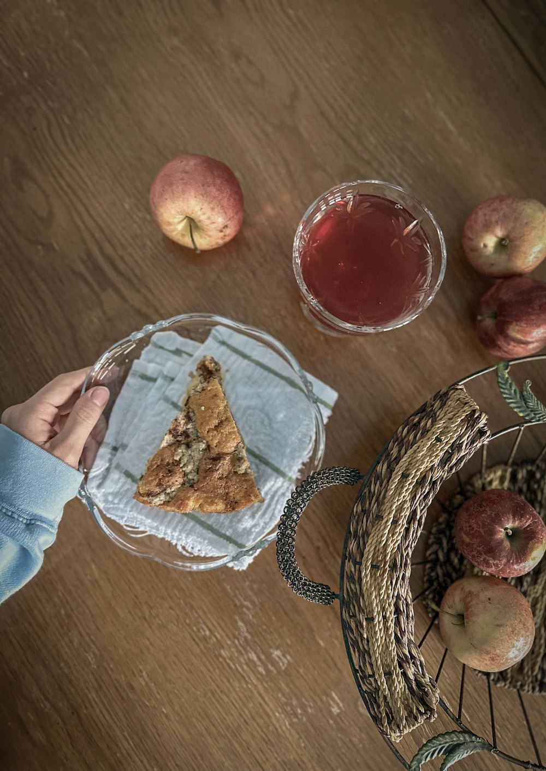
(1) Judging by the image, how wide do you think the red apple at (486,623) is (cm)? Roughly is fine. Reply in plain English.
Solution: Maybe 7cm.
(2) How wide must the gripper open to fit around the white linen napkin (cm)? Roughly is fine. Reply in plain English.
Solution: roughly 17cm
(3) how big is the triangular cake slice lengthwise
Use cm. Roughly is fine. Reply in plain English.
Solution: Maybe 11cm.
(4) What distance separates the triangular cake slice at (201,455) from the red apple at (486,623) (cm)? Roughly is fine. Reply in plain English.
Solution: Around 22cm, point to point.
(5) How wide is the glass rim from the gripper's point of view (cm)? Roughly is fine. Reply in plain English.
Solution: The glass rim: about 10cm.
